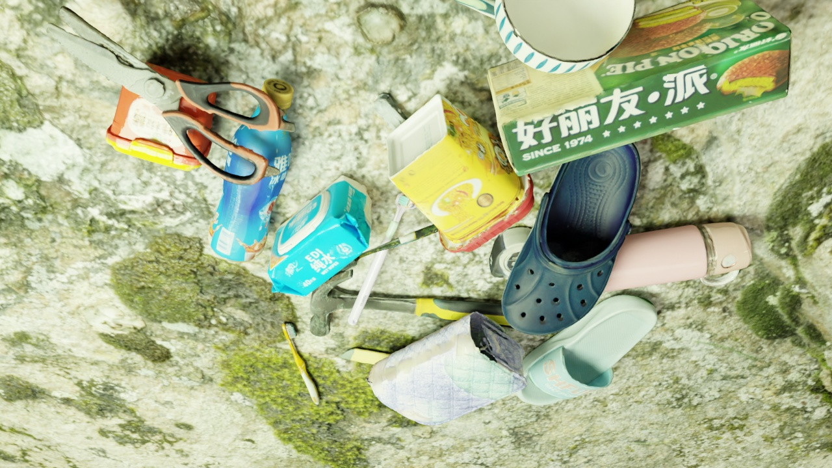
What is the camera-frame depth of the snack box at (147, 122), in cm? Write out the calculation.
Edge pixels: (114, 112), (211, 144)
Real size parallel to the image plane ≈ 10.0 cm
Apparent size = √((211 - 114)² + (144 - 112)²) = 102 px
Focal length ≈ 600 px
Distance from the camera = focal length · real size / apparent size = 600 · 10.0 / 102 = 58.8 cm
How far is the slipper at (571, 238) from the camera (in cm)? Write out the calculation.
Edge pixels: (617, 147), (536, 334)
Real size parallel to the image plane ≈ 22.1 cm
Apparent size = √((617 - 536)² + (334 - 147)²) = 204 px
Distance from the camera = focal length · real size / apparent size = 600 · 22.1 / 204 = 65.0 cm
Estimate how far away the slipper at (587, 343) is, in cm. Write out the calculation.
Edge pixels: (520, 399), (653, 305)
Real size parallel to the image plane ≈ 23.1 cm
Apparent size = √((653 - 520)² + (399 - 305)²) = 163 px
Distance from the camera = focal length · real size / apparent size = 600 · 23.1 / 163 = 85.0 cm
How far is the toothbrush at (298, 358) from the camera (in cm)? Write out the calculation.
Edge pixels: (286, 322), (316, 405)
Real size parallel to the image plane ≈ 13.2 cm
Apparent size = √((316 - 286)² + (405 - 322)²) = 88 px
Distance from the camera = focal length · real size / apparent size = 600 · 13.2 / 88 = 90.0 cm
